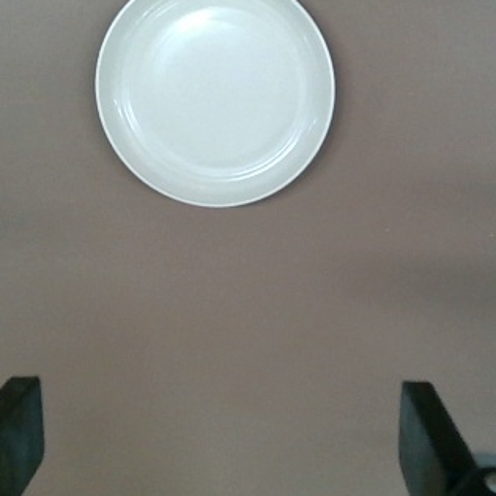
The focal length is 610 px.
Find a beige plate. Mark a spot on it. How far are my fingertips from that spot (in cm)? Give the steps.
Where the fingertips would meet: pixel (226, 394), depth ≈ 16.4 cm
Beige plate: pixel (213, 87), depth ≈ 52.3 cm
Ahead = object depth - fingertip depth = 52.3 - 16.4 = 35.9 cm
Right of the fingertips ≈ -3.5 cm
Down from the fingertips ≈ -13.3 cm
Distance = √(ahead² + right² + down²) = √(35.9² + (-3.5)² + (-13.3)²) = 38.4 cm
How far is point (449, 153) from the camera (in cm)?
52.8
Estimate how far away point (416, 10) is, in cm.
50.4
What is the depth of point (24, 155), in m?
0.553
